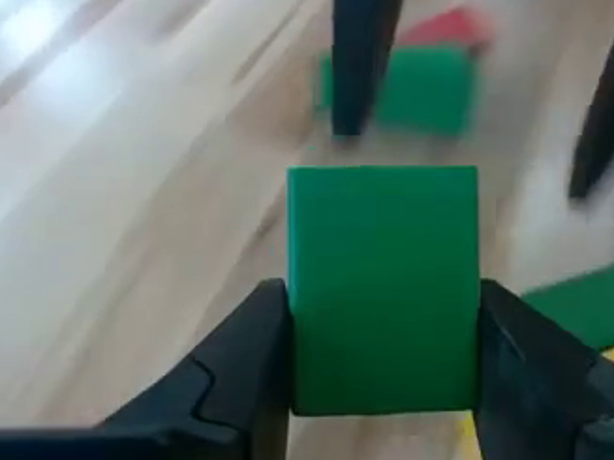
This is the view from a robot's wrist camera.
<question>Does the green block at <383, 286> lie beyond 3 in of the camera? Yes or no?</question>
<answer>Yes</answer>
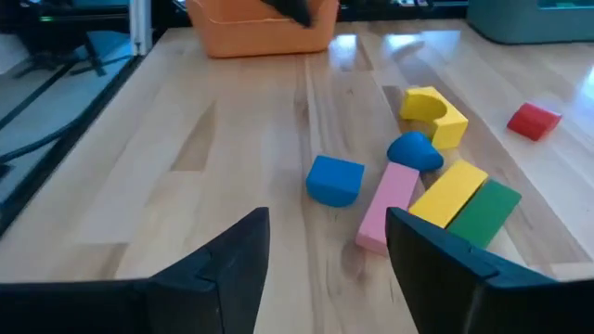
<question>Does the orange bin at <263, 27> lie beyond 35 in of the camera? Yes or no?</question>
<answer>No</answer>
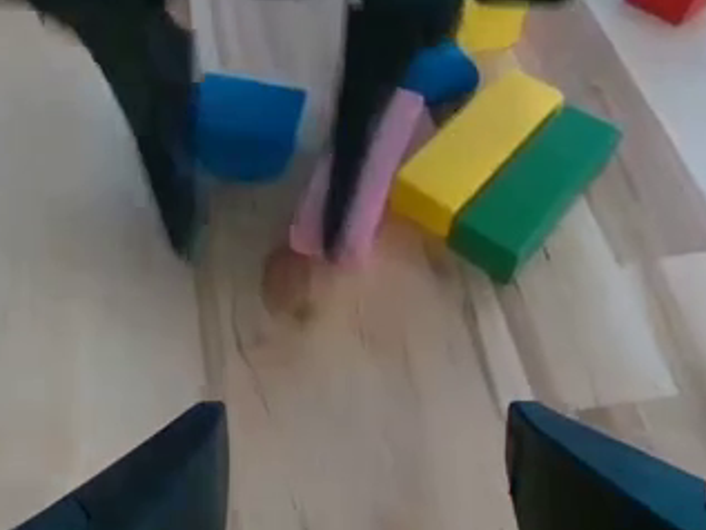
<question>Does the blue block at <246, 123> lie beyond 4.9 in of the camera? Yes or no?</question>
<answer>Yes</answer>
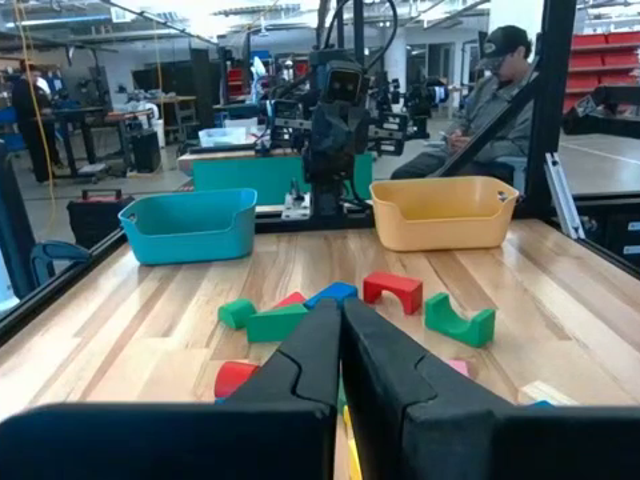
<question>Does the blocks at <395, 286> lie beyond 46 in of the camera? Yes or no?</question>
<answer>No</answer>
